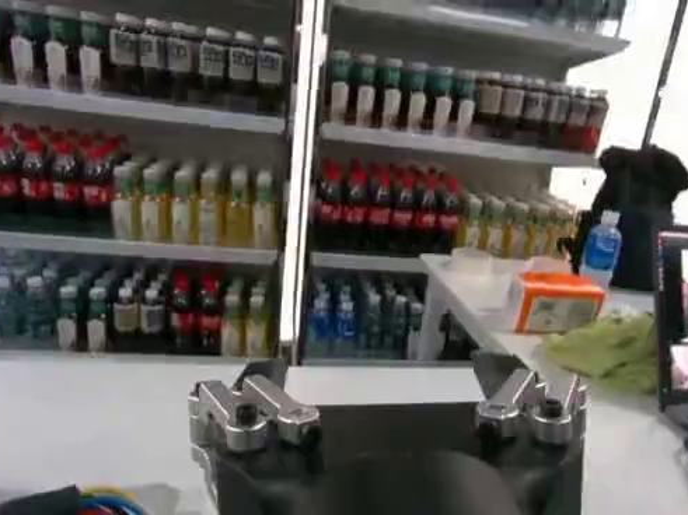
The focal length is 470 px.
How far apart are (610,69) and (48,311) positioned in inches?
83.65

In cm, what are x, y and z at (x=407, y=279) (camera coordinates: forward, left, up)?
(159.0, -21.9, -7.5)

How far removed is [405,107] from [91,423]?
1118 mm

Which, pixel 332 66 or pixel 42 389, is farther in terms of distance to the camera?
pixel 332 66

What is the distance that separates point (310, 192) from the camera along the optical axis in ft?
3.88

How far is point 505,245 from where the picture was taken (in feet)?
4.64

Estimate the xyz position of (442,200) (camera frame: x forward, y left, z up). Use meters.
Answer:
(1.362, -0.292, 0.167)

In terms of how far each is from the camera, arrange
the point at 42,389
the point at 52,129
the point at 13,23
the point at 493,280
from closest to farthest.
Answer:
the point at 42,389
the point at 493,280
the point at 13,23
the point at 52,129

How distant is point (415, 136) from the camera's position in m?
1.28

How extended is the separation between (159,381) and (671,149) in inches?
94.17

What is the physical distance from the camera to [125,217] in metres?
1.27

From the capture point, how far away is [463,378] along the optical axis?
616 millimetres

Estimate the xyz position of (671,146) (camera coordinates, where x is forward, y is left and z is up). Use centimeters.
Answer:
(204.9, -152.0, 51.7)

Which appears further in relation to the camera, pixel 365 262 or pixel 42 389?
pixel 365 262

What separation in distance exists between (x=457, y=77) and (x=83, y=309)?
4.081ft

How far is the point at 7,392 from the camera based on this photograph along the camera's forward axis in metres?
0.50

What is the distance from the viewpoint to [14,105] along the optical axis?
146.6 centimetres

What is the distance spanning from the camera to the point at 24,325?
1315mm

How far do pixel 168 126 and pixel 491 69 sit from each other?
3.583 feet

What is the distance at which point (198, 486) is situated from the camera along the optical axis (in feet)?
1.31

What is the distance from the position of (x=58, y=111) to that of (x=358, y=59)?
0.94 m

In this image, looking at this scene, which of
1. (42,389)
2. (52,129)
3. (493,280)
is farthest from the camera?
(52,129)
